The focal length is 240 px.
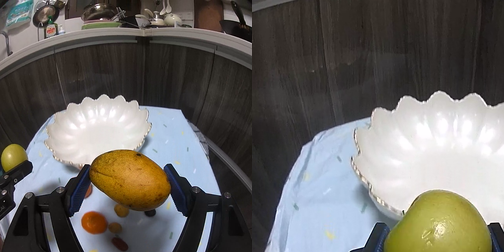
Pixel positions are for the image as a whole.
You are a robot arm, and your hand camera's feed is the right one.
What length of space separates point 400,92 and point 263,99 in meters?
0.317

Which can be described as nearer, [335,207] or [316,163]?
[335,207]

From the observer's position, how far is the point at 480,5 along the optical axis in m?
0.573

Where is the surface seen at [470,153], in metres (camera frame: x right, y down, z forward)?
(0.145, 0.042, 0.360)

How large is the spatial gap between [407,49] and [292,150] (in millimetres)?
335

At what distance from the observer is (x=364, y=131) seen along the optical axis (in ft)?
1.089

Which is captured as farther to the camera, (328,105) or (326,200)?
(328,105)

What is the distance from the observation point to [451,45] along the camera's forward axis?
1.944 feet

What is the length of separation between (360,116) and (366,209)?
0.292 metres

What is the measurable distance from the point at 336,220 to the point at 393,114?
0.183 meters

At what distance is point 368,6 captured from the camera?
0.449m

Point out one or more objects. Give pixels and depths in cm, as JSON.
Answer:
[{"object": "bowl", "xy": [460, 151], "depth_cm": 36.6}]

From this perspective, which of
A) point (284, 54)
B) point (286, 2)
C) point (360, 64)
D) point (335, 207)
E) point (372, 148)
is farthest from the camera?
point (360, 64)

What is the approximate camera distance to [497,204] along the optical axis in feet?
0.859

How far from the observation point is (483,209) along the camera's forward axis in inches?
10.20

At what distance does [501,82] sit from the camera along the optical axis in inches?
23.54

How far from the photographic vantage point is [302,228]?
0.271 m

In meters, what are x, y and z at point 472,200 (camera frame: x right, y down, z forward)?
(0.117, 0.093, 0.277)
